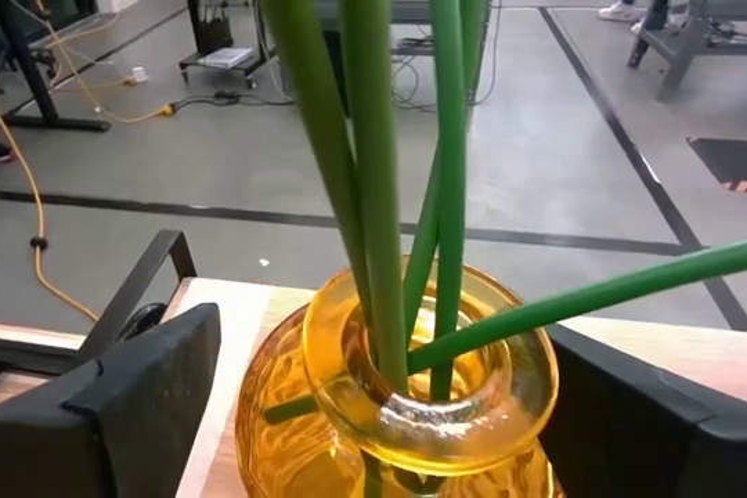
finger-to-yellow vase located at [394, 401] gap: 2.8 centimeters
